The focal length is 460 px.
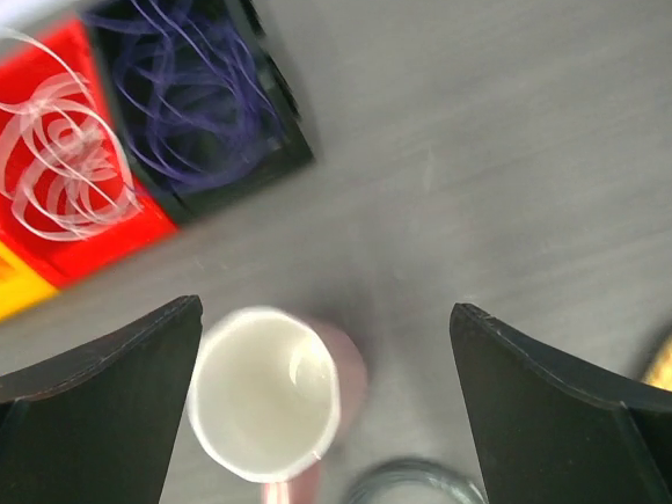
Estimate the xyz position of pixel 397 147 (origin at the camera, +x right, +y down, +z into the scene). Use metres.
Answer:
(0.047, -0.080, 0.350)

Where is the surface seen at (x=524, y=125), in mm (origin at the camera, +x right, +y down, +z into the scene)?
(136, -91, 329)

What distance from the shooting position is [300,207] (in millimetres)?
361

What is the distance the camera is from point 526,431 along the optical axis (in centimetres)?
9.2

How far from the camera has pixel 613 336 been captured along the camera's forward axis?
29.0 centimetres

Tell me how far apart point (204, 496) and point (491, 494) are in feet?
0.960

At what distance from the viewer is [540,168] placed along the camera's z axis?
0.321m

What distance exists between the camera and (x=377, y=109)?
0.360 metres

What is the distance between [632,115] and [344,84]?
0.210 m

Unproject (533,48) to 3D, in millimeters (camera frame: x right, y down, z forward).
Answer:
(147, -152, 338)

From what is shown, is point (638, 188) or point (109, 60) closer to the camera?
point (638, 188)

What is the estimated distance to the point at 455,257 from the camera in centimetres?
32.4

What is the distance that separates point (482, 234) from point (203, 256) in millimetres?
220

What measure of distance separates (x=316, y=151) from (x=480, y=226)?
140 mm

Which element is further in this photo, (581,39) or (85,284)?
(85,284)

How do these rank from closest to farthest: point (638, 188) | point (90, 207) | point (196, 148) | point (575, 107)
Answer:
point (638, 188)
point (575, 107)
point (196, 148)
point (90, 207)

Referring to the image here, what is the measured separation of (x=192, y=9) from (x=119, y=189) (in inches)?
6.42

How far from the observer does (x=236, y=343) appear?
247 mm

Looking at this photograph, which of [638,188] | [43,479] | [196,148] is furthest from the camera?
[196,148]

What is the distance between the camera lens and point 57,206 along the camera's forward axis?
0.382 metres

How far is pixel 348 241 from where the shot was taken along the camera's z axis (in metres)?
0.346

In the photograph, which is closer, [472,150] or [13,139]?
[472,150]

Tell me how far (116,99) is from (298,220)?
0.159 metres
